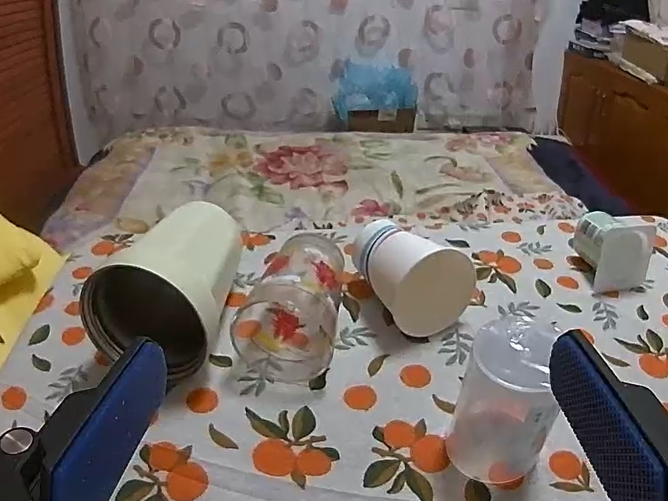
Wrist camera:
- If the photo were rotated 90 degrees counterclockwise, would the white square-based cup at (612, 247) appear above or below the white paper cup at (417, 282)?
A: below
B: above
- B
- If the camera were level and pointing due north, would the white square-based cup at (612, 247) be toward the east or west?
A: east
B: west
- A
